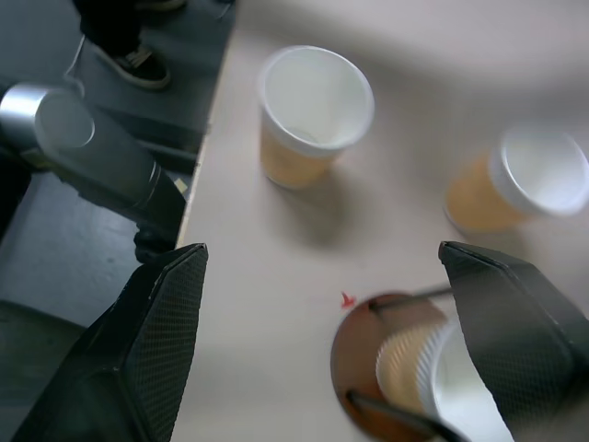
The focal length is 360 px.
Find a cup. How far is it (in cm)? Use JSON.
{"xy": [316, 96], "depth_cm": 25.9}
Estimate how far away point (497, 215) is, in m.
0.274
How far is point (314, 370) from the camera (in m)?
0.262
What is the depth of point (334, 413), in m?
0.256
